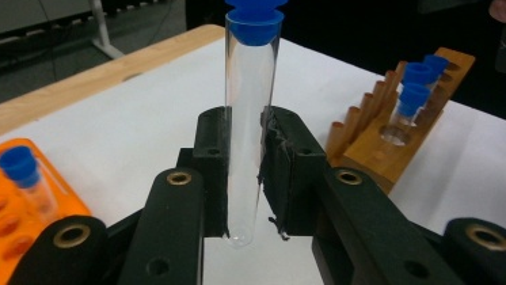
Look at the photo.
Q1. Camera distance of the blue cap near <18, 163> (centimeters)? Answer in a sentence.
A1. The camera is 14.8 cm from the blue cap near <18, 163>.

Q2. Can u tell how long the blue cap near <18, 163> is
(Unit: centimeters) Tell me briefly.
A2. Roughly 2.1 cm.

